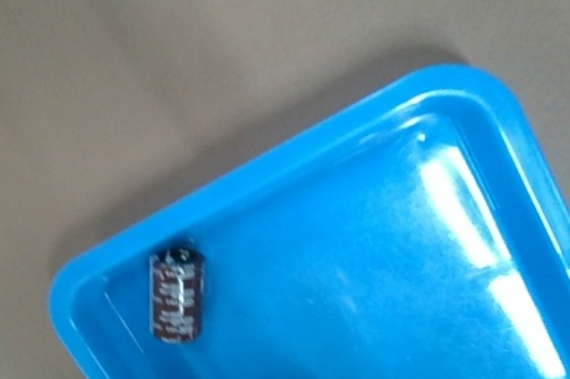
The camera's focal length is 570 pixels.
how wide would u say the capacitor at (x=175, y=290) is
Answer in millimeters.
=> 28
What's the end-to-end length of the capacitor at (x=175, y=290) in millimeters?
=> 54
